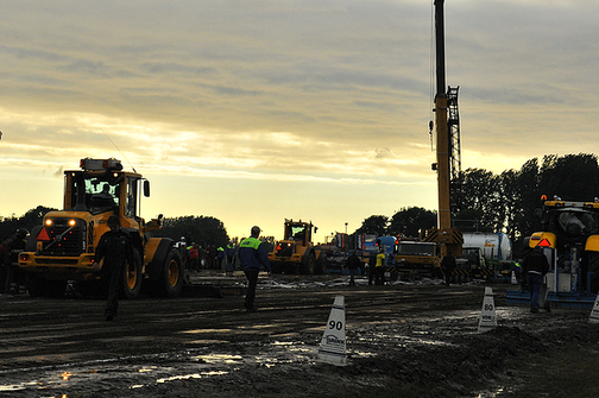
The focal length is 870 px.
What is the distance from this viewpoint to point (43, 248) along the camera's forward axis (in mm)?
21395

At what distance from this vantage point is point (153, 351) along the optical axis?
1121 cm

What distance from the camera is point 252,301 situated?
18710mm

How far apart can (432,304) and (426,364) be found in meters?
13.1

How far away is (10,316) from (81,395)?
28.8 feet

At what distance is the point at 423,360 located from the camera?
11.4 m

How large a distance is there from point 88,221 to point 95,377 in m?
13.0

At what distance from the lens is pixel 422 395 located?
9733 mm

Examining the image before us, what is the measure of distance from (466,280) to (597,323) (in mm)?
25769

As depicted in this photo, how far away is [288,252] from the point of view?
49.6 m

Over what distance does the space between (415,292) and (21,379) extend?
2440cm

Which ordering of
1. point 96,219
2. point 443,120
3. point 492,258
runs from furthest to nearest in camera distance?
1. point 492,258
2. point 443,120
3. point 96,219

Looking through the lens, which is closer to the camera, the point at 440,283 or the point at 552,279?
the point at 552,279

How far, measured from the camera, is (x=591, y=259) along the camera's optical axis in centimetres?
2419

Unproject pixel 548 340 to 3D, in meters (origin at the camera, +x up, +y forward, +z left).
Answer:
(-2.46, 15.26, -4.33)

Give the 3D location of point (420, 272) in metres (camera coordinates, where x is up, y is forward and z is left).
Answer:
(-3.80, 45.12, -6.22)

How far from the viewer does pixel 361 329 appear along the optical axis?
15348 millimetres

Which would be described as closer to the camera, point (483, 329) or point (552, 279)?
point (483, 329)

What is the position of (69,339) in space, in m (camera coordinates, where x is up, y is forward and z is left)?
(-1.98, 12.31, 3.25)

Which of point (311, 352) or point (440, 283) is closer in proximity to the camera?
point (311, 352)

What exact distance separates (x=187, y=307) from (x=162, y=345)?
25.7 feet

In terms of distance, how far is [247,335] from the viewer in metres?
13.7

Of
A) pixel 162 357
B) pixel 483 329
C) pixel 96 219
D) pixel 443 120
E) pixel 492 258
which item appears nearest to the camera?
pixel 162 357
